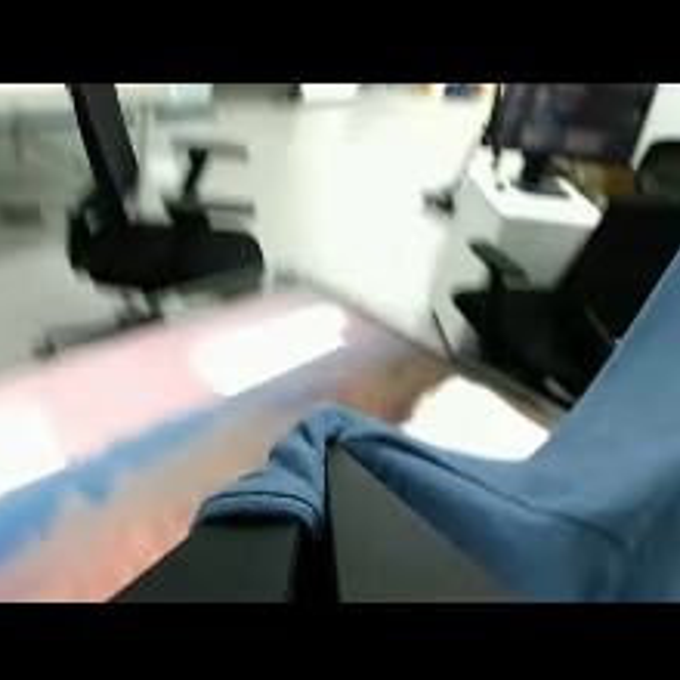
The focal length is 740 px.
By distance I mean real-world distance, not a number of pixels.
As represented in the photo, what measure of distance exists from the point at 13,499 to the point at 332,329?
67.9 cm

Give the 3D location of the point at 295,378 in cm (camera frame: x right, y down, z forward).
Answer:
(-7.6, 6.6, 125.8)

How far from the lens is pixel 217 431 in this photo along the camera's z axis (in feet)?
3.602

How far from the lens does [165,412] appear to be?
43.99 inches

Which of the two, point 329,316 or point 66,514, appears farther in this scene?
point 329,316

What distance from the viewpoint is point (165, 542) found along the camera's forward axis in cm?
90.9

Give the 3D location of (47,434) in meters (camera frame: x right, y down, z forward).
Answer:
(-0.412, 0.133, 1.030)

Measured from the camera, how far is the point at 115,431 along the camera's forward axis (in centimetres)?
106.2

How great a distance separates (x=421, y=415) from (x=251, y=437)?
30.5 cm

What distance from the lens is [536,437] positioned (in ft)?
4.131

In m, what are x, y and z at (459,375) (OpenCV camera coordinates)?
(0.220, 0.066, 1.382)

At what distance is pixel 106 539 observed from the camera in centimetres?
88.5

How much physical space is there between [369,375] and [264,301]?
28.2cm

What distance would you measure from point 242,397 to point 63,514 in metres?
0.353

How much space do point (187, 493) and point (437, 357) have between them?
61.1cm

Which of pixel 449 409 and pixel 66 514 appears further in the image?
pixel 449 409

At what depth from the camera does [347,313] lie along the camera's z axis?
1488mm

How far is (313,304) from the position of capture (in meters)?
1.490

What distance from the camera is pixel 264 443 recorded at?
1.101 meters

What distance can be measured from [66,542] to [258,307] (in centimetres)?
65.7
